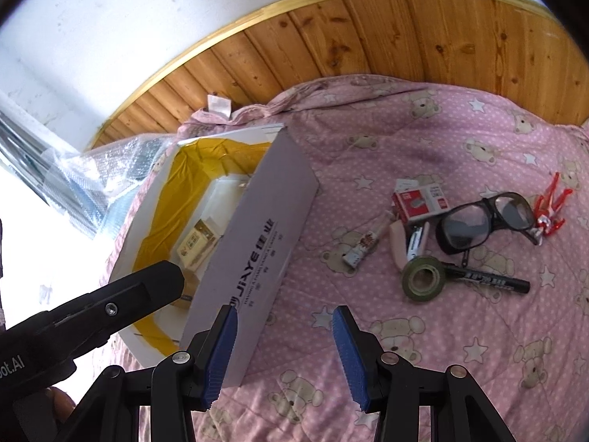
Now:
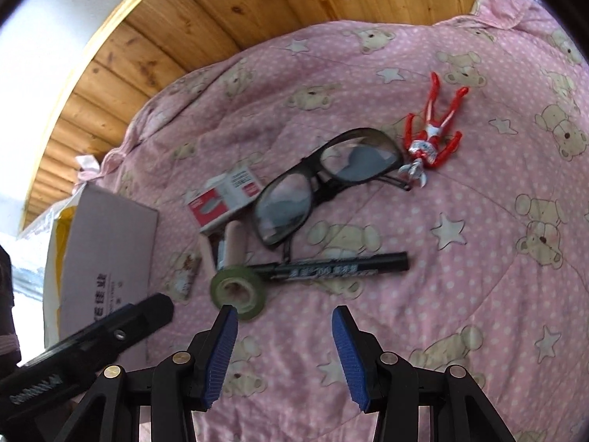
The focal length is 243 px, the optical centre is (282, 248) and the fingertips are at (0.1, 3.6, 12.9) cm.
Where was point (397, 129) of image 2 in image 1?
[531, 202]
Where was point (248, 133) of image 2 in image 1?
[433, 156]
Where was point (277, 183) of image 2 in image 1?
[463, 207]
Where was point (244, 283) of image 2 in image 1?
[436, 272]
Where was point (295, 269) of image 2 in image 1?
[469, 272]
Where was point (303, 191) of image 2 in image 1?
[483, 221]
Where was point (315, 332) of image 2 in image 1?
[468, 321]
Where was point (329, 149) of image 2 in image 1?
[499, 199]
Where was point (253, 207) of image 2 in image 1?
[443, 218]
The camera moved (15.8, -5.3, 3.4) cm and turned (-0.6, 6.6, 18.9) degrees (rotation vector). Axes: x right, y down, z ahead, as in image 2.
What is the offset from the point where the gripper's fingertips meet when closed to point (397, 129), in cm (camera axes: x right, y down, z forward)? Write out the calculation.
Match in image 1: (531, 202)
Lens distortion: too large to triangulate
Depth ≈ 17.7 cm
Right of the camera ≈ 10.1 cm
Down from the camera ≈ -10.4 cm
From the fingertips = (right, down, depth) − fingertips = (10.1, -10.4, 17.7) − (0.1, 3.6, 12.9) = (10.0, -14.0, 4.8) cm
Would closing now pinch that exact spot? no
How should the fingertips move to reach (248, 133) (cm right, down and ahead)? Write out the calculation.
Match in image 1: (433, 156)
Lens distortion: too large to triangulate
Depth ≈ 24.7 cm
Right of the camera ≈ -3.8 cm
Down from the camera ≈ -12.7 cm
From the fingertips = (right, down, depth) − fingertips = (-3.8, -12.7, 24.7) − (0.1, 3.6, 12.9) = (-3.9, -16.3, 11.8) cm
Would closing now pinch that exact spot? no
